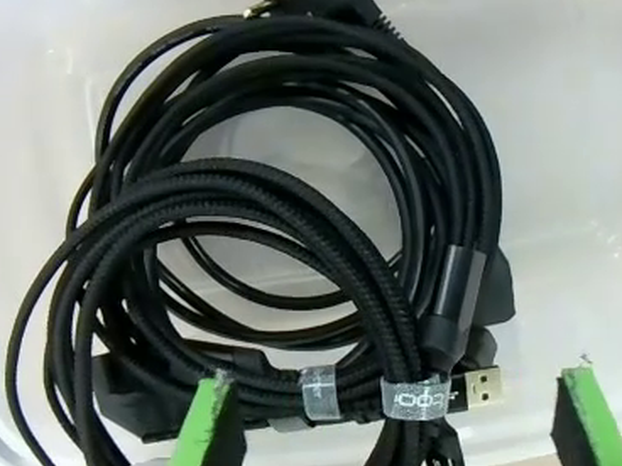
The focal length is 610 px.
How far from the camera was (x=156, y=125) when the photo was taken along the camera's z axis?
0.23 meters

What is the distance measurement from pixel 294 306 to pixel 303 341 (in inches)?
0.72

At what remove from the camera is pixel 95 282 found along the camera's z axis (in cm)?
19.4

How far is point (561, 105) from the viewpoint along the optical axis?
269 mm

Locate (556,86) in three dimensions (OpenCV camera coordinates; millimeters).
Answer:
(114, -70, 267)

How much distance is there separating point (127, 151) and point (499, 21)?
0.17 metres

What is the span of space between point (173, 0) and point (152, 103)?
2.66 inches

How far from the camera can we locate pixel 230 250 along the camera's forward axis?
30.0 centimetres

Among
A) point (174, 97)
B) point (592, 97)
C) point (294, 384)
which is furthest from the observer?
point (592, 97)

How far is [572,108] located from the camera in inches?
10.57

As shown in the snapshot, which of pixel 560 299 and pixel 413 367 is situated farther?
pixel 560 299

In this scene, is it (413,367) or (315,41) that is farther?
(315,41)

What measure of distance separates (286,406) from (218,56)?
0.13 m

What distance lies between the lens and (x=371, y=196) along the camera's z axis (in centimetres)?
28.5

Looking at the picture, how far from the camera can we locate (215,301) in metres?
0.31

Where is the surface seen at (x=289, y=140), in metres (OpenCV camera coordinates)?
(-0.010, -0.043, 0.287)

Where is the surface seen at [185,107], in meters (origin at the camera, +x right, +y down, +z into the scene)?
(-0.049, -0.048, 0.232)

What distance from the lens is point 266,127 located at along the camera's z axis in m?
0.29

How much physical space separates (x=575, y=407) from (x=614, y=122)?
7.82 inches

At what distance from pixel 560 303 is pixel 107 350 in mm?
204

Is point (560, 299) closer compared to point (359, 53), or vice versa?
point (359, 53)

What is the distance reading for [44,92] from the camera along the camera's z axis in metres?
0.29

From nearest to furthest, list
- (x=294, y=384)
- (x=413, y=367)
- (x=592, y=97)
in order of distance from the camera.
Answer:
1. (x=413, y=367)
2. (x=294, y=384)
3. (x=592, y=97)
